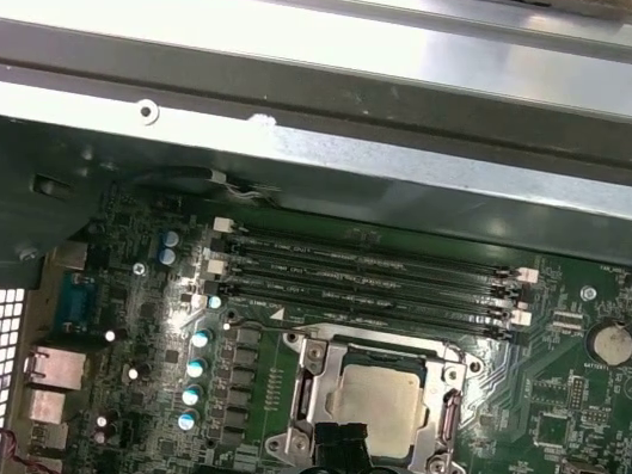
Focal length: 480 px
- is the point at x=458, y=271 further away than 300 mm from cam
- No
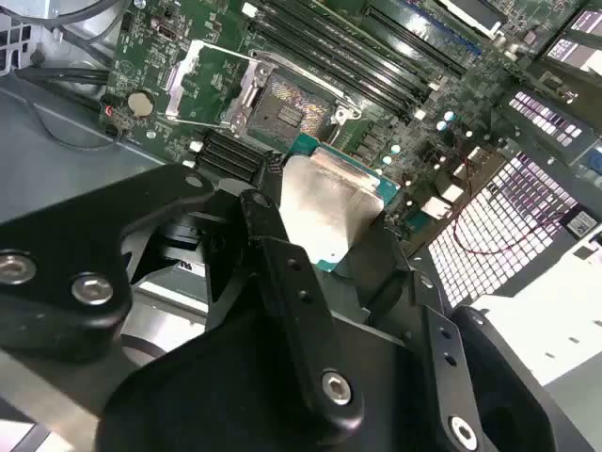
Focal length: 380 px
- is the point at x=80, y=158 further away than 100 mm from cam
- Yes
